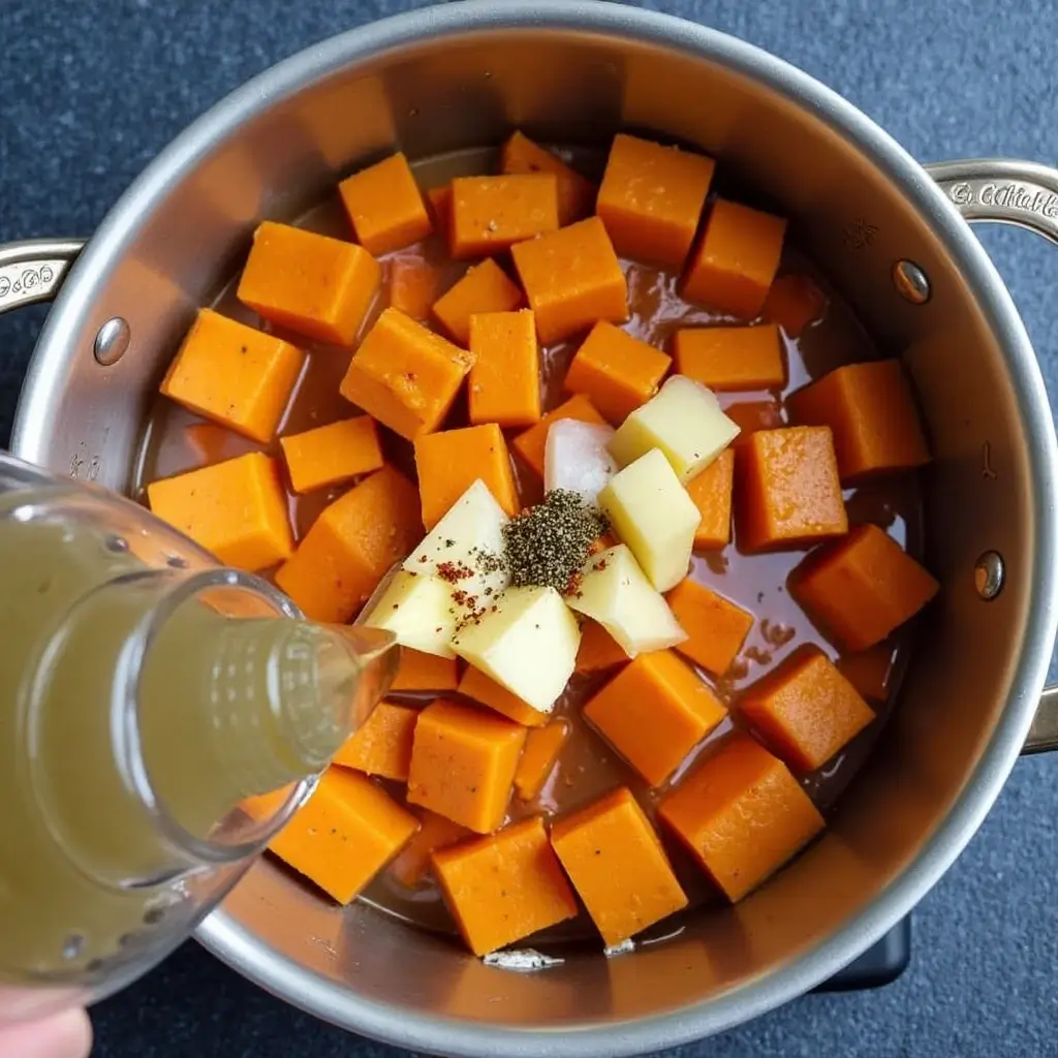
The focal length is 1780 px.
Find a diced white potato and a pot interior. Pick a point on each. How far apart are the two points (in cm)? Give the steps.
Diced white potato: at (653, 518), depth ≈ 40.0 cm
Pot interior: at (845, 243), depth ≈ 42.2 cm
Offset across the image ≈ 8.1 cm
Depth offset = 42.2 - 40.0 = 2.2 cm
Straight-line distance = √(offset across the image² + depth offset²) = √(8.1² + 2.2²) = 8.4 cm
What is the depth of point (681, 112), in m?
0.41
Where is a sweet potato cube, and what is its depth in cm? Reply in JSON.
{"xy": [741, 816], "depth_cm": 40.9}
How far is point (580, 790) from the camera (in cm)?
42.1
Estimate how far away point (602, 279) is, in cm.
41.4
